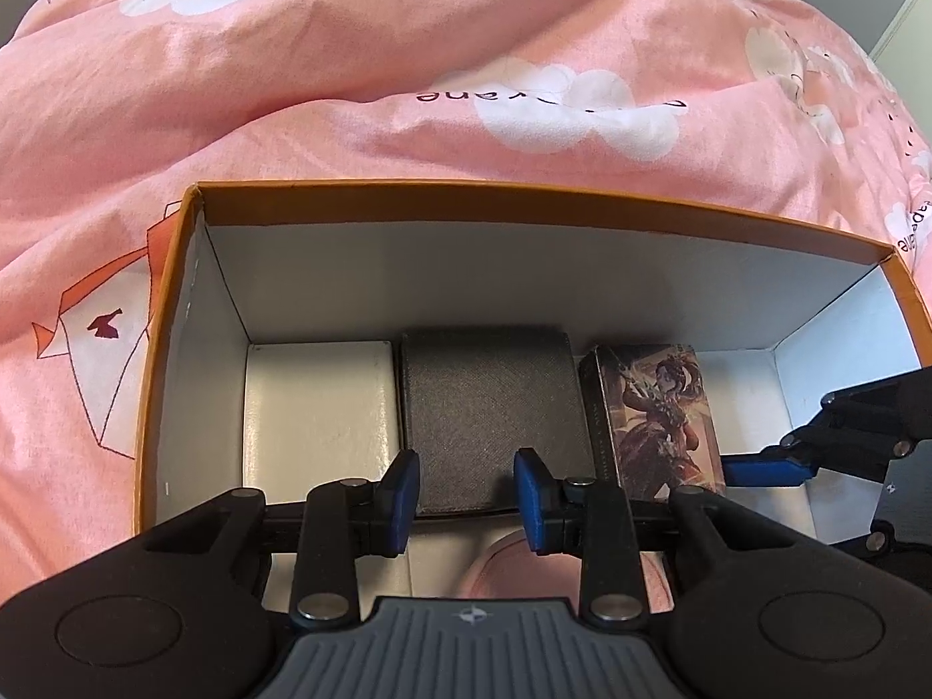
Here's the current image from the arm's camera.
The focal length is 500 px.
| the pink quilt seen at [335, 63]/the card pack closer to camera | The card pack |
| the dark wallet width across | 71 mm |
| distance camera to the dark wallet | 190 mm |
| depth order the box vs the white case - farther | The white case |
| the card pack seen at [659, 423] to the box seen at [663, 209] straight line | 100 mm |
